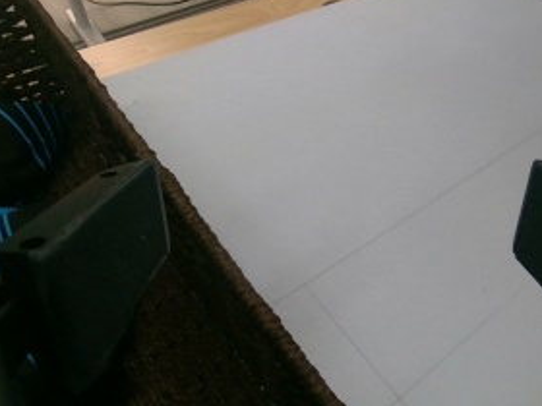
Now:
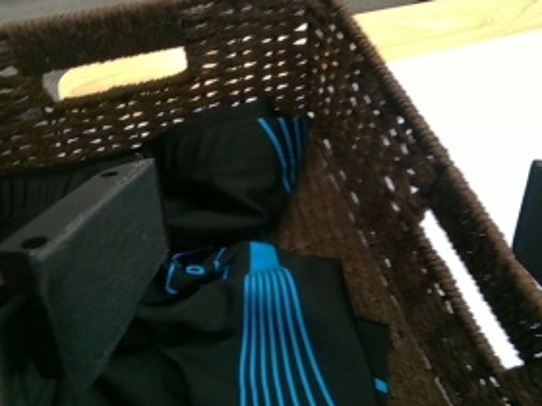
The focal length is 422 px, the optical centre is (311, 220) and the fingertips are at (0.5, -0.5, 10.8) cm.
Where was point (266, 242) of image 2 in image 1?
[10, 206]
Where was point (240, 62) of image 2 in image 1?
out of view
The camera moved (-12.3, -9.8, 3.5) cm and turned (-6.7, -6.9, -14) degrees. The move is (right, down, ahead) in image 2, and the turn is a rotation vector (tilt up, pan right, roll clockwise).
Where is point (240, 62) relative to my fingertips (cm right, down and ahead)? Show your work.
In image 1: out of view, so can't triangulate
Depth by eye: about 27.2 cm
Right of the camera = (x - centre x) * depth / focal length = (240 - 311) * 27.2 / 422 = -4.6 cm
Down from the camera = (y - centre y) * depth / focal length = (62 - 220) * 27.2 / 422 = -10.2 cm
From the fingertips = (right, down, depth) - fingertips = (-4.6, -10.2, 27.2) - (0.5, -0.5, 10.8) = (-5.1, -9.7, 16.4) cm
Between the fingers? no
